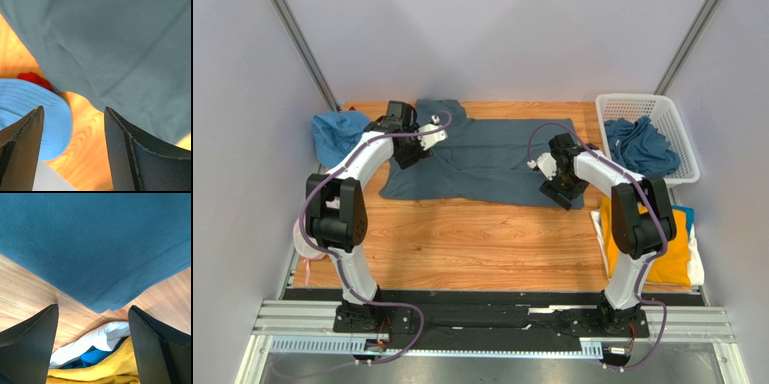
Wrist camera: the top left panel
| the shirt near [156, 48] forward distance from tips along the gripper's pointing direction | 91 millimeters |
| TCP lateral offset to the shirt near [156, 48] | 93 millimeters right |
